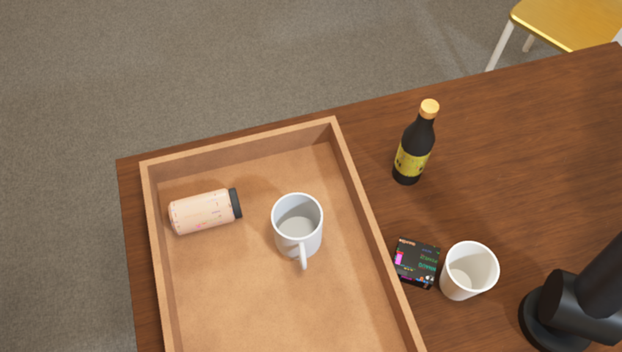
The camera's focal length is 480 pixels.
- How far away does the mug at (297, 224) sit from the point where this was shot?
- The distance between the lens and the mug at (297, 224) is 952 mm.
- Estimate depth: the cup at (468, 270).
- The cup at (468, 270) lies at roughly 896 mm from the camera.
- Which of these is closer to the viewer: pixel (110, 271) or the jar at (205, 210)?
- Between pixel (110, 271) and the jar at (205, 210), the one that comes first in depth is the jar at (205, 210).
